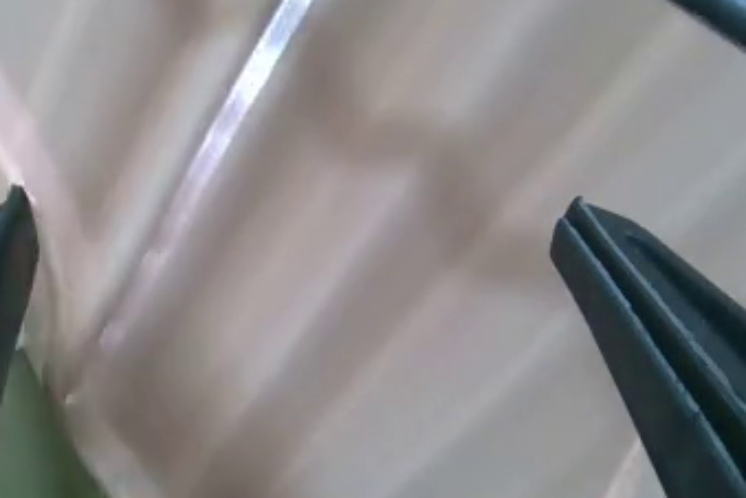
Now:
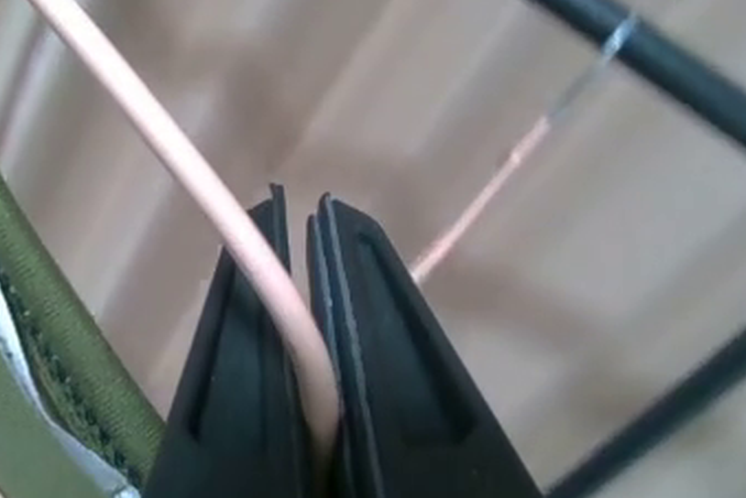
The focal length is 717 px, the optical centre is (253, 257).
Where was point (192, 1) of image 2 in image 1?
[390, 78]
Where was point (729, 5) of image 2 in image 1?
out of view
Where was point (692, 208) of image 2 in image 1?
out of view
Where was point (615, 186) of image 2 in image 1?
out of view
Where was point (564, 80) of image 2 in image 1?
out of view
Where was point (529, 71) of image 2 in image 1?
out of view
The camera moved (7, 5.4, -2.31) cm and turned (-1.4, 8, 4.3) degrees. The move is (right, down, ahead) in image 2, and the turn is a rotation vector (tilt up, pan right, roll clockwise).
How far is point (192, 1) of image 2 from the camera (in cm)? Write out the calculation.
Same point in image 1: (390, 78)
Lens distortion: small
With the camera's turn undone = (390, 78) rotated by (1.4, -8, -4.3) degrees = (275, 56)
Disparity in x = 275 − 192 = 83 px
Pixels from centre = 275 − 253 = 22 px
Depth = (focal length × move right − pixels from centre × move ahead) / disparity = (717 × 7 − 22 × (-2.31)) / 83 = (5019 − (-50.82)) / 83 = 5069.82 / 83 = 61.1 cm
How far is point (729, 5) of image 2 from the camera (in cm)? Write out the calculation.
Same point in image 1: out of view, so can't triangulate
Depth by eye ≈ 49.0 cm
